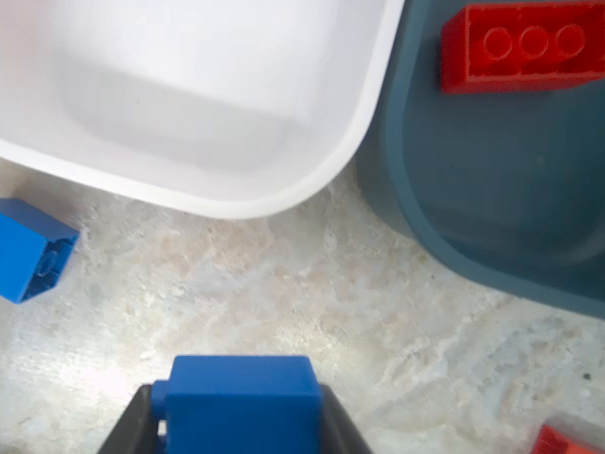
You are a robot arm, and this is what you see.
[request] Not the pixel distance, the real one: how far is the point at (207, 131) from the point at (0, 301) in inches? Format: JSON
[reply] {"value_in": 5.6}
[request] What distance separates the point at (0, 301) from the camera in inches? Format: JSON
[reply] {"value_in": 6.1}
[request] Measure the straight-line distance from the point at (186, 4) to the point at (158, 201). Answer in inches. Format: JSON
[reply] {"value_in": 4.5}
